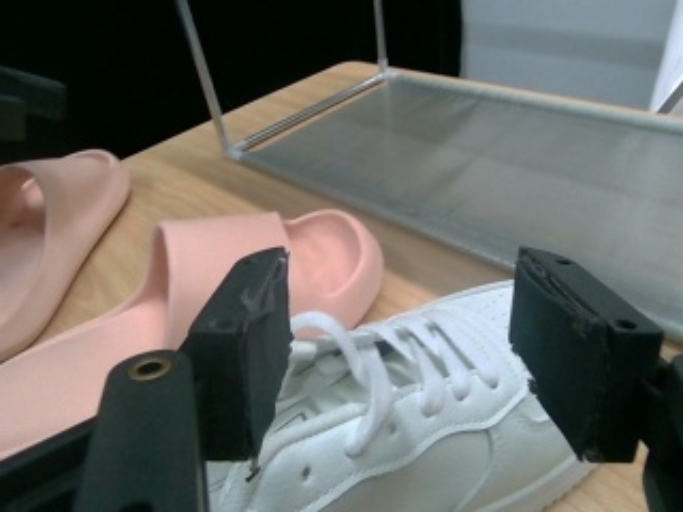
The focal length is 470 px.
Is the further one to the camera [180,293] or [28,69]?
[28,69]

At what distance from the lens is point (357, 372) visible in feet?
0.53

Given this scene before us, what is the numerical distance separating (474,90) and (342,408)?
19.68 inches

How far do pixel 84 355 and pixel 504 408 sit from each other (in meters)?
0.23

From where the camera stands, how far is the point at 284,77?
134.7 centimetres

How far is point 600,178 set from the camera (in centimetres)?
37.3

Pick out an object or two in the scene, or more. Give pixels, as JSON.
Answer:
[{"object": "laces", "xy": [423, 376]}]

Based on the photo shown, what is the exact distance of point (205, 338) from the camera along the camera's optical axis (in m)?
0.07

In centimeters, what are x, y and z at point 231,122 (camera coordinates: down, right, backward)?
(-16.7, -13.7, -58.5)

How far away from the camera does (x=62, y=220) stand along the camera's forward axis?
1.214 ft

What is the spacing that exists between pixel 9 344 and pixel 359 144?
0.34 meters

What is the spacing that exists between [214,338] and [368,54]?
1.56 meters

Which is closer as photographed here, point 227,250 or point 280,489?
point 280,489

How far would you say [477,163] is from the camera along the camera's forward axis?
0.42m

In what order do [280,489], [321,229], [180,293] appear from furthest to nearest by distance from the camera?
[321,229] > [180,293] > [280,489]

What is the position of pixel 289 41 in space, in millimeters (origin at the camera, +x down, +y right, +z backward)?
(-607, -147, -1314)

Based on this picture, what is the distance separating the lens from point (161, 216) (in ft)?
1.43

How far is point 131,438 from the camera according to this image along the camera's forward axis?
0.06m
